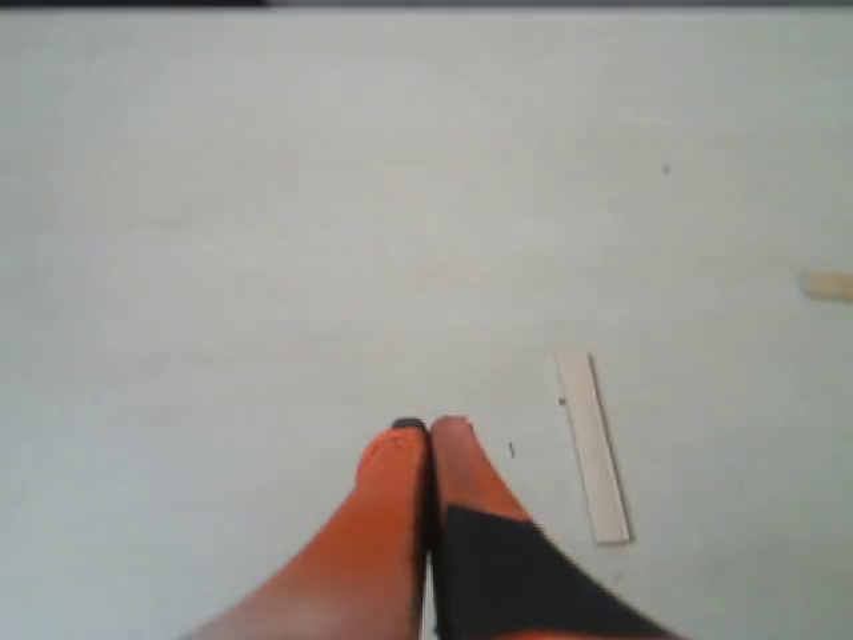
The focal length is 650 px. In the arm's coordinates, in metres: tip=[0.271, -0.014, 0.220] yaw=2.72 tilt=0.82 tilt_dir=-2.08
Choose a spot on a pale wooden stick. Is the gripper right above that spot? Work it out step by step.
Pale wooden stick: pixel (603, 490)
Where the gripper would land: (383, 563)
Error right in the picture ~ 0.117 m
Error up in the picture ~ 0.037 m
Picture right, in the arm's axes = (cos(yaw), sin(yaw)) = (cos(2.72), sin(2.72)) = (-0.912, 0.409)
Picture up, in the arm's axes = (-sin(yaw), cos(yaw)) = (-0.409, -0.912)
Move = error right * picture right + error up * picture up = 0.117 * (-0.912, 0.409) + 0.037 * (-0.409, -0.912) = (-0.122, 0.014) m
Target = tip + move = (0.271, -0.014) + (-0.122, 0.014) = (0.149, 0.000) m
Distance to move = sqrt((-0.122)**2 + 0.014**2) = 0.123 m
Lined up (within 0.02 m)? 0.123 >= 0.02, so no
